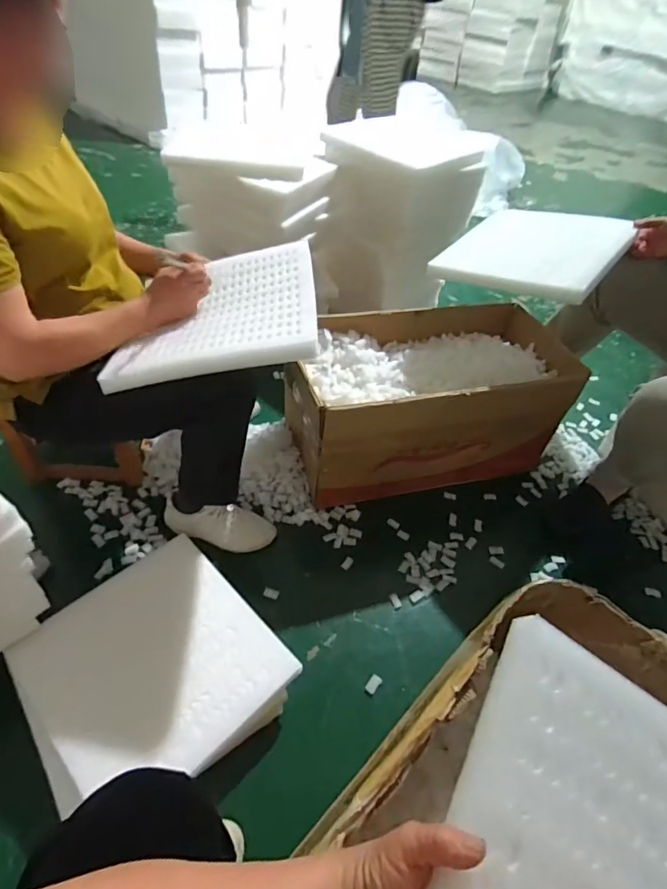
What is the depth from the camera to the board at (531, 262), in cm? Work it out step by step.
Edges: (428, 273), (635, 229)
Actual size across the view ≈ 48.1 cm
Size in pixels = √((635 - 428)² + (273 - 229)²) = 212 px
Focal length ≈ 480 px
Depth = focal length × actual size / size in pixels = 480 × 48.1 / 212 = 108.9 cm
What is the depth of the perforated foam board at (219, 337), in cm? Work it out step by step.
Edges: (97, 376), (318, 337)
Actual size across the view ≈ 38.4 cm
Size in pixels = √((318 - 97)² + (376 - 337)²) = 224 px
Depth = focal length × actual size / size in pixels = 480 × 38.4 / 224 = 82.3 cm
